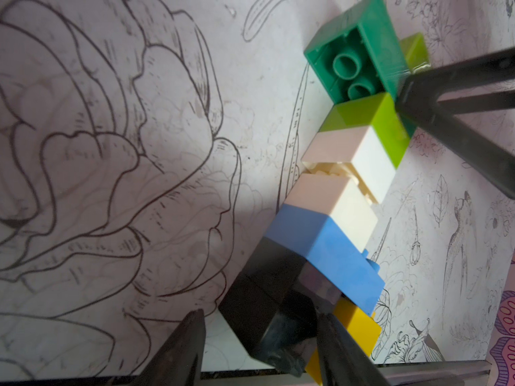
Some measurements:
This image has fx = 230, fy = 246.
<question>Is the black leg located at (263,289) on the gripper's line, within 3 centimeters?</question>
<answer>yes</answer>
